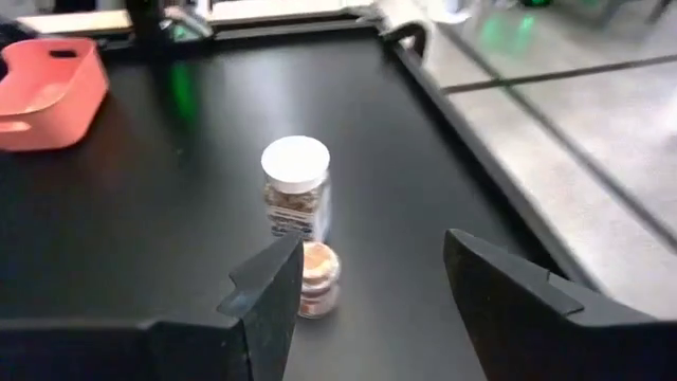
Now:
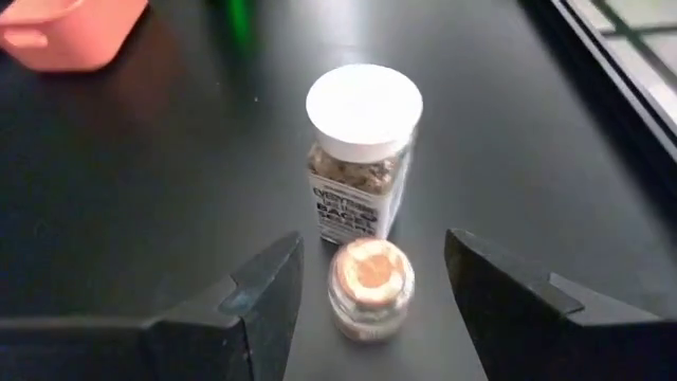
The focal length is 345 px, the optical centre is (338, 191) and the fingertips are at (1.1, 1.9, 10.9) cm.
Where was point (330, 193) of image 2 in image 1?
[279, 216]
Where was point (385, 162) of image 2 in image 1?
[311, 192]
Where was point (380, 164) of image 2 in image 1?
[309, 194]
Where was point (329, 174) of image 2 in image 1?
[279, 203]
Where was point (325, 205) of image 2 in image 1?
[276, 226]
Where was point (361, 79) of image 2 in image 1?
[292, 146]
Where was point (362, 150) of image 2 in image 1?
[297, 186]
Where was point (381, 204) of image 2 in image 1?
[313, 219]
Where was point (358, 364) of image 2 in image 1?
[310, 338]
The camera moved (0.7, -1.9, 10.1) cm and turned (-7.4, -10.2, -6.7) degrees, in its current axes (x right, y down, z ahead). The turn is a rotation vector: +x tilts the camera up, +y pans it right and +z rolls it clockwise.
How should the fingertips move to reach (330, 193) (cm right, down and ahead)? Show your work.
Match in image 1: (279, 216)
Lens distortion: small
Corrected for the turn = (279, 216) rotated by (7.4, 10.2, 6.7) degrees = (341, 168)
Parallax in y = 168 - 193 = -25 px
Pixels from centre = 168 - 191 = -23 px
Depth = (focal length * move down - pixels from centre * move ahead) / parallax = (345 * (-1.9) - (-23) * 10.1) / (-25) = (-655.5 - (-232.3)) / (-25) = -423.2 / (-25) = 16.9 cm
Right of the camera = (x - centre x) * depth / focal length = (330 - 338) * 16.9 / 345 = -0.4 cm
Down from the camera = (y - centre y) * depth / focal length = (193 - 191) * 16.9 / 345 = 0.1 cm
From the fingertips = (right, down, depth) - fingertips = (-0.4, 0.1, 16.9) - (1.1, 1.9, 10.9) = (-1.5, -1.8, 6.0) cm
Between the fingers? no
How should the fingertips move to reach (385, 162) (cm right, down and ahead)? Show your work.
Match in image 1: (311, 192)
Lens distortion: small
Corrected for the turn = (311, 192) rotated by (7.4, 10.2, 6.7) degrees = (375, 148)
Parallax in y = 148 - 162 = -14 px
Pixels from centre = 148 - 191 = -43 px
Depth = (focal length * move down - pixels from centre * move ahead) / parallax = (345 * (-1.9) - (-43) * 10.1) / (-14) = (-655.5 - (-434.3)) / (-14) = -221.2 / (-14) = 15.8 cm
Right of the camera = (x - centre x) * depth / focal length = (385 - 338) * 15.8 / 345 = 2.2 cm
Down from the camera = (y - centre y) * depth / focal length = (162 - 191) * 15.8 / 345 = -1.3 cm
From the fingertips = (right, down, depth) - fingertips = (2.2, -1.3, 15.8) - (1.1, 1.9, 10.9) = (1.1, -3.2, 4.9) cm
Between the fingers? no
